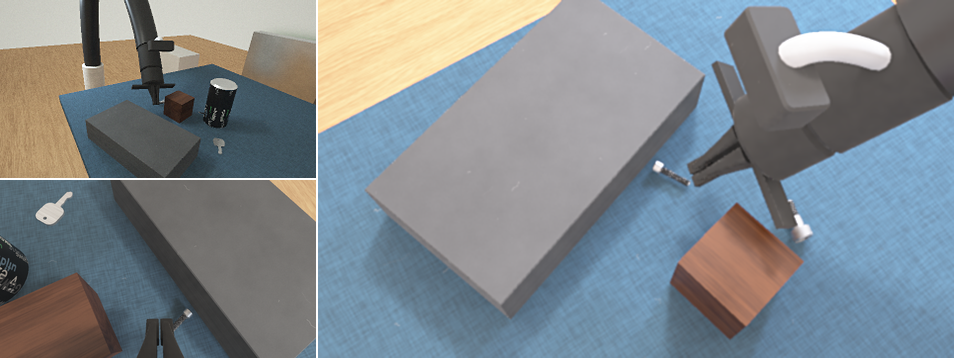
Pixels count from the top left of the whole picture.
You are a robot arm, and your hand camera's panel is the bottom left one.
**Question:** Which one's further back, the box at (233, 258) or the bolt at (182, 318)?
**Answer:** the bolt

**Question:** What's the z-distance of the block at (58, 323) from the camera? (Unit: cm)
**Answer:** 12.0 centimetres

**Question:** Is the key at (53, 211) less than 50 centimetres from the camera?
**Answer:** yes

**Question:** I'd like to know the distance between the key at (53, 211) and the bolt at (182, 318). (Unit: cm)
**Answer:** 18.7 centimetres

